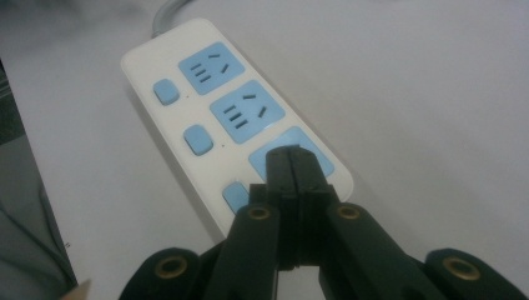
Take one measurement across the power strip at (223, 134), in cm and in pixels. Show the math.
True size ≈ 6.9 cm
Endpoints: (178, 163), (282, 98)
Size in the image = √((282 − 178)² + (163 − 98)²) = 123 px
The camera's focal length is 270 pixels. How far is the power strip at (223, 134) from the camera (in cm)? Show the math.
Depth = focal length × true size ÷ size in the image = 270 × 6.9 ÷ 123 = 15.1 cm
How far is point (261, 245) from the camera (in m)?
0.060
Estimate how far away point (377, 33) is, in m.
0.217
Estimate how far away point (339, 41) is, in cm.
21.5
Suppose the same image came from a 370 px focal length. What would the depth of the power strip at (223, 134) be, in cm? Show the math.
Depth = focal length × true size ÷ size in the image = 370 × 6.9 ÷ 123 = 20.8 cm
